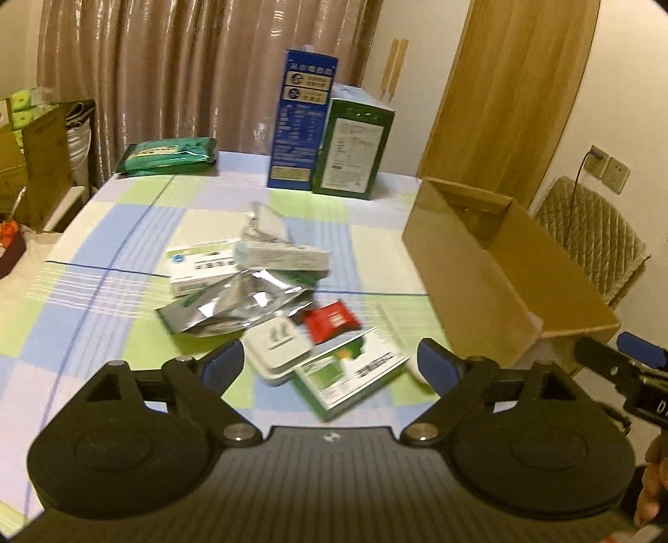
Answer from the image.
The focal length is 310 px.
Q1. Physically speaking, which is wider, the cardboard box at (506,293) or the red sachet at (328,321)?
A1. cardboard box

Q2. Taking the cardboard box at (506,293) as reference, does the red sachet at (328,321) lie to the right or left of it in the picture?
A2. left

